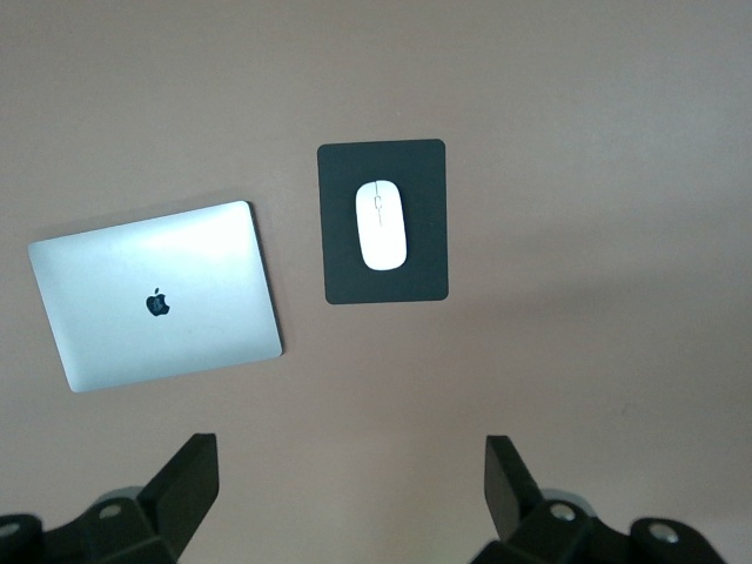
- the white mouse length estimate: 0.111 m
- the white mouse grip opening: 0.056 m
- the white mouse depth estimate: 0.573 m
